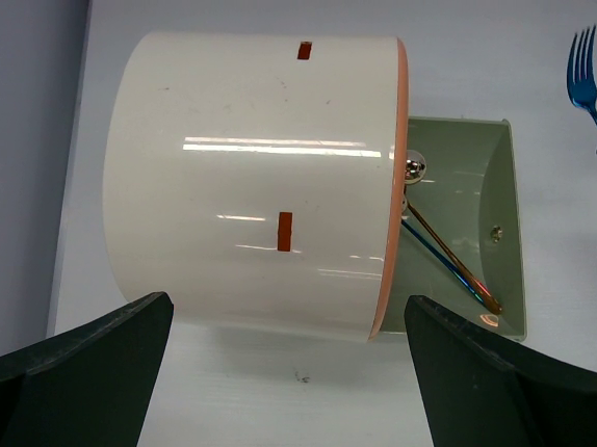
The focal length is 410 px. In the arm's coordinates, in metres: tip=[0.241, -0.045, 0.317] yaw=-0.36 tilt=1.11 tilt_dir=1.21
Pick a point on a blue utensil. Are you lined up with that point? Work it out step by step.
Blue utensil: pixel (582, 93)
Going straight down, the gripper lands at: (295, 320)
Error right in the picture ≈ 0.217 m
Error up in the picture ≈ 0.173 m
Picture right, in the arm's axes = (cos(yaw), sin(yaw)) = (cos(-0.36), sin(-0.36)) = (0.936, -0.352)
Picture up, in the arm's axes = (-sin(yaw), cos(yaw)) = (0.352, 0.936)
Move = error right × picture right + error up × picture up = 0.217 × (0.936, -0.352) + 0.173 × (0.352, 0.936) = (0.264, 0.086) m
Target = tip + move = (0.241, -0.045) + (0.264, 0.086) = (0.505, 0.041) m
Distance to move = √(0.264² + 0.086²) = 0.278 m
Lined up (within 0.02 m)? 0.278 ≥ 0.02, so no
